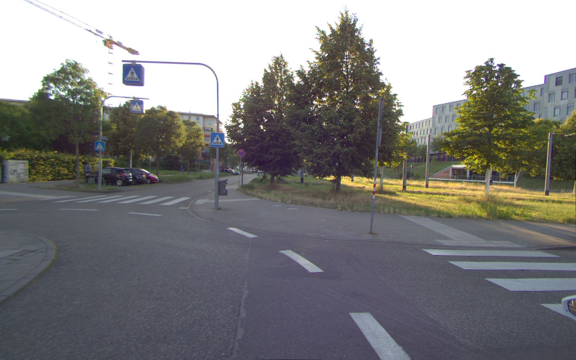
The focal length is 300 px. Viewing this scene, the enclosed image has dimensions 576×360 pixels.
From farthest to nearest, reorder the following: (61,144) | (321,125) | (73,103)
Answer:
(61,144) > (73,103) > (321,125)

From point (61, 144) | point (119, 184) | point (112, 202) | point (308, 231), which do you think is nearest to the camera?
point (308, 231)

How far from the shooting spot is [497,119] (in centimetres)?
1758

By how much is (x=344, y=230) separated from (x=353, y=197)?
8.52m

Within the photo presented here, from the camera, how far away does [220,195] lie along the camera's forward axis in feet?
57.0

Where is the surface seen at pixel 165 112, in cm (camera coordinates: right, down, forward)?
(-1360, -728, 3219)

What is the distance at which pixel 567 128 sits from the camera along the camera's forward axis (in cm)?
3597

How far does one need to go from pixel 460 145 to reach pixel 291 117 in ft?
36.4

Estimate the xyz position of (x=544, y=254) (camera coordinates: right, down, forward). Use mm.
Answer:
(5372, 1468, 6234)

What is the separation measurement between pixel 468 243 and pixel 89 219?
10162 mm

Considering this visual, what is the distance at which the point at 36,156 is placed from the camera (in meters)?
22.9

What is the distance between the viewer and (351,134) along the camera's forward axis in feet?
49.4

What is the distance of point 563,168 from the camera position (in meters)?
37.0

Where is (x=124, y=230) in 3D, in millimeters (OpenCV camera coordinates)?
(-3920, 1110, 7011)

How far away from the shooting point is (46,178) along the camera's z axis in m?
23.3

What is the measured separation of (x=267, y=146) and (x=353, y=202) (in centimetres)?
1488

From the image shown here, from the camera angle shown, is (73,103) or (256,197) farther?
(73,103)

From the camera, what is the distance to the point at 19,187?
17.1m

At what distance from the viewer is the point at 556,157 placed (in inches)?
1461

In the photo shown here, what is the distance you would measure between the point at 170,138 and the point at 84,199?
20.4 meters

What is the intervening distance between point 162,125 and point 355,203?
25.6 metres

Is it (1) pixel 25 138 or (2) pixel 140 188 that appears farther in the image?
(1) pixel 25 138
